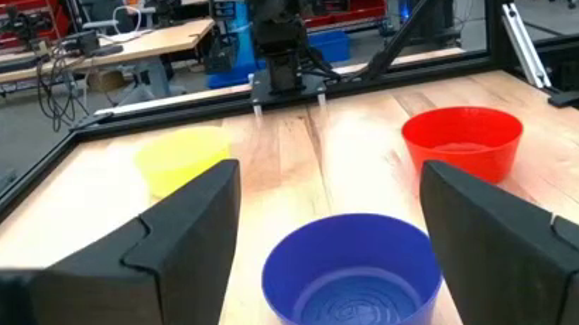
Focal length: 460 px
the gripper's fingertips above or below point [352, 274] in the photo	Above
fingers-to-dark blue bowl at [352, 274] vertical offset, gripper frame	Down: 0.188 metres
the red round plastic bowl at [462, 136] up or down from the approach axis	Down
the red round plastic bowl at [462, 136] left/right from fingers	Right: 0.182 metres
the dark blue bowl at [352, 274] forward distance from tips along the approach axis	0.190 metres
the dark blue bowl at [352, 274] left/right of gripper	Right
